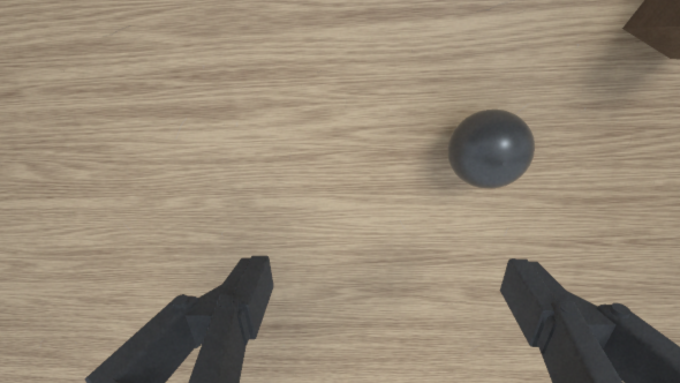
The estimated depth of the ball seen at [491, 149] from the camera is 5.8 in.
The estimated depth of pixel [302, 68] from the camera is 6.9 in.
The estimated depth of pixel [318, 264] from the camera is 9.4 in.
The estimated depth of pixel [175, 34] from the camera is 6.8 in.
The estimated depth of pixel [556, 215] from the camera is 8.1 in.
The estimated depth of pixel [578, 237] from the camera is 8.3 in.
